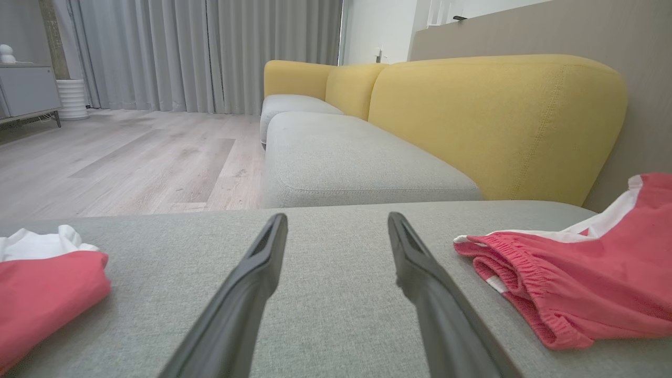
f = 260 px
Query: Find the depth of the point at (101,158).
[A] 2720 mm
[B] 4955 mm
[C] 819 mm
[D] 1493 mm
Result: [D] 1493 mm
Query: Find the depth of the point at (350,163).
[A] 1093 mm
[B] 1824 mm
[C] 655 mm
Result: [C] 655 mm
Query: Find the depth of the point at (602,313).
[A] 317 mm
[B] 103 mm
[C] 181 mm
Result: [C] 181 mm
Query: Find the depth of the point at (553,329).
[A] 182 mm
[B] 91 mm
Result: [A] 182 mm
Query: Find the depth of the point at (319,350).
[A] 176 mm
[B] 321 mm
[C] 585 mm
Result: [A] 176 mm
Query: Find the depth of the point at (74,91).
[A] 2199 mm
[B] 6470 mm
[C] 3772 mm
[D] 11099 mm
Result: [A] 2199 mm
